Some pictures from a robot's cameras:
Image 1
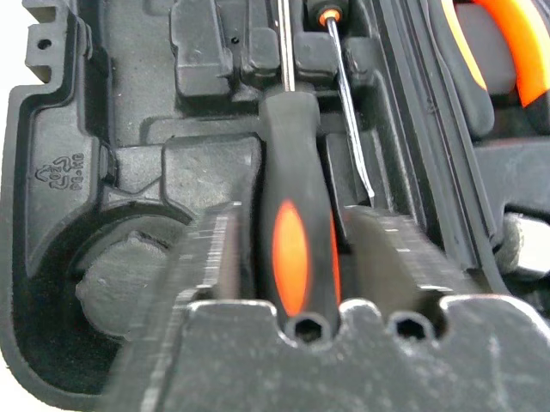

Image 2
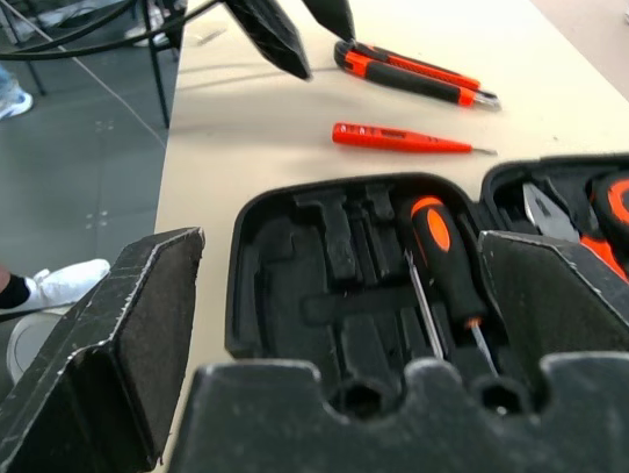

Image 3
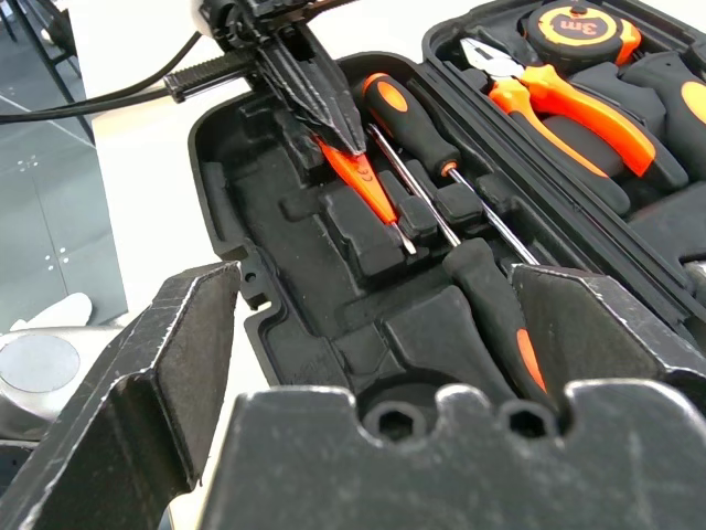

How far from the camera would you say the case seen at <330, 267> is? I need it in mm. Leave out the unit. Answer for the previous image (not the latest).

261

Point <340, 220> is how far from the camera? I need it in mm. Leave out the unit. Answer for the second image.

274

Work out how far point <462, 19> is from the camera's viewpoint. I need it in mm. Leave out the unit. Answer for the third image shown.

282

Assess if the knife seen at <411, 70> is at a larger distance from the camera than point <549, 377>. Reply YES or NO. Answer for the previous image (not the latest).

YES.

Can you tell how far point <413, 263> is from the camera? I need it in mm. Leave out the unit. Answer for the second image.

260

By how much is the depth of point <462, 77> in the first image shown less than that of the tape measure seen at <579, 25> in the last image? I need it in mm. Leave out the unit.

132

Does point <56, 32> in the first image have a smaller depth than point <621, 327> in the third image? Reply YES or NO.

NO.

